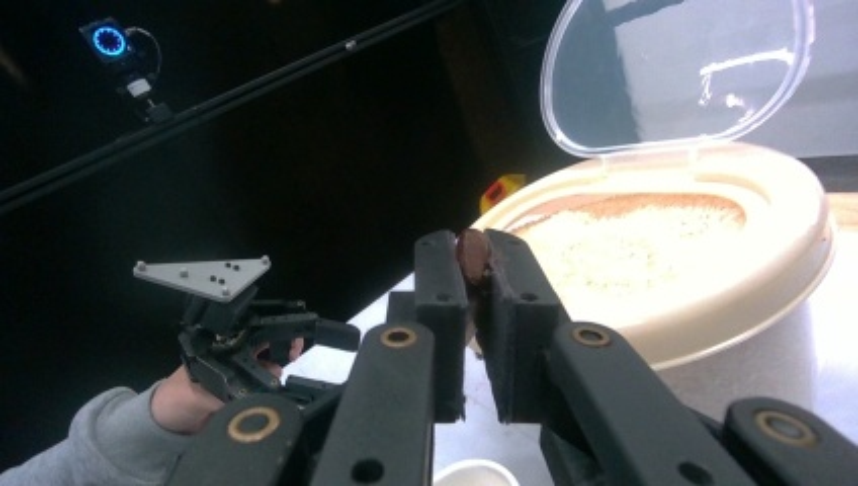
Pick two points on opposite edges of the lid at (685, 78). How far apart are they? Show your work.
Physical span ≈ 16.0 cm
Opposite edges: (543, 78), (800, 78)
Span in the image = 800 − 543 = 257 px
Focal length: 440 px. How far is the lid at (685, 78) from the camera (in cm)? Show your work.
Distance from the camera = focal length × physical span / span in the image = 440 × 16.0 / 257 = 27.4 cm
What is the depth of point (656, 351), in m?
0.171
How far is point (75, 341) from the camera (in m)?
0.995
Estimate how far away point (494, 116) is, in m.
1.556
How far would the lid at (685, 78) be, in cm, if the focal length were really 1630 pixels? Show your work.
Distance from the camera = focal length × physical span / span in the image = 1630 × 16.0 / 257 = 101.5 cm
